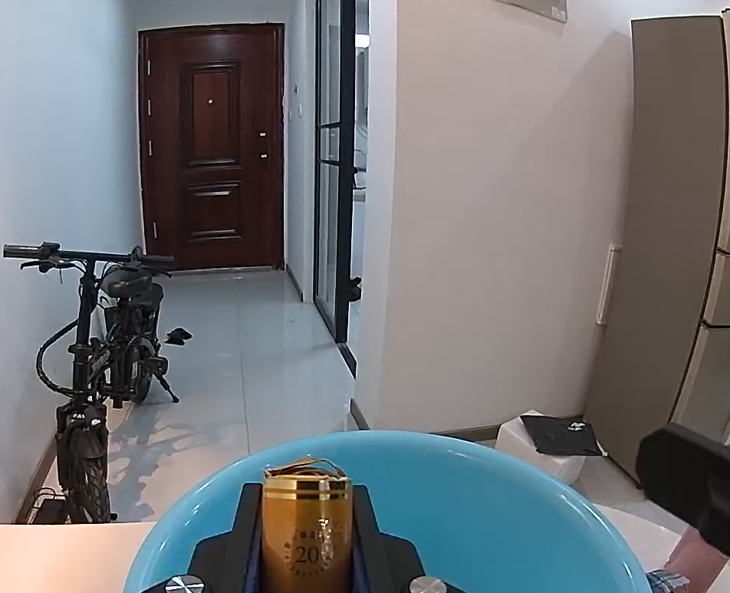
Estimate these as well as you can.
[INFO] the blue basin at pixel (493, 525) depth value: 31.5 cm
